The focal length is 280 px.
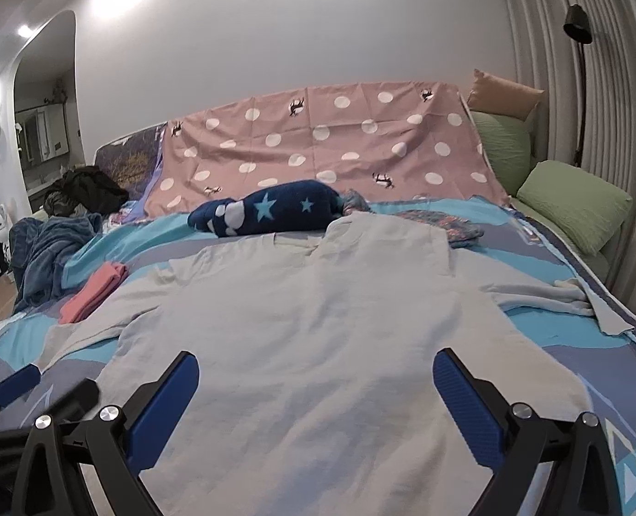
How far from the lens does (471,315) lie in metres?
0.269

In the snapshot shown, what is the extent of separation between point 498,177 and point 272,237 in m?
1.094

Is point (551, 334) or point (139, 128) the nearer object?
point (551, 334)

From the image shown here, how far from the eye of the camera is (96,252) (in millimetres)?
736

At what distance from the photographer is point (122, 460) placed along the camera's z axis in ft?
0.137

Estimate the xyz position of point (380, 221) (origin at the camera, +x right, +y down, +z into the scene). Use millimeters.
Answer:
(101, -60, 453)

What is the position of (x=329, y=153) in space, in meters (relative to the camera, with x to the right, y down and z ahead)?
(0.047, -0.414, 1.066)

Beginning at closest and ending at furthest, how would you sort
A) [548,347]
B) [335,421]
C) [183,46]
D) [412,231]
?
[335,421] → [548,347] → [412,231] → [183,46]

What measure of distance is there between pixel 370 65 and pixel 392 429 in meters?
1.428

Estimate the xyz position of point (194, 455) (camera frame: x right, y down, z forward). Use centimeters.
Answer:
(-9.4, 14.7, 15.9)

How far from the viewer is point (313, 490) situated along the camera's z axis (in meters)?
0.136

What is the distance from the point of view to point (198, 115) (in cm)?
117.9

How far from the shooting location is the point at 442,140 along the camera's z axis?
103.3 centimetres

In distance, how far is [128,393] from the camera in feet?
0.677

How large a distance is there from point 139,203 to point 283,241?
93.0cm

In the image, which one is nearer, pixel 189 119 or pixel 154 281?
pixel 154 281

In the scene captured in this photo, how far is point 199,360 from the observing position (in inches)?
9.87

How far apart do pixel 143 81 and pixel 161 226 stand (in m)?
1.128

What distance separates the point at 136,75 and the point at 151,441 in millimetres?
1849

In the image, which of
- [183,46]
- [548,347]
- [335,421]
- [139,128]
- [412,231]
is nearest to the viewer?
[335,421]

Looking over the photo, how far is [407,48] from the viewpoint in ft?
3.496

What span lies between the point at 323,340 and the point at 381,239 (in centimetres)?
20.4

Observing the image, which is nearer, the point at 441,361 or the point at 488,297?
the point at 441,361
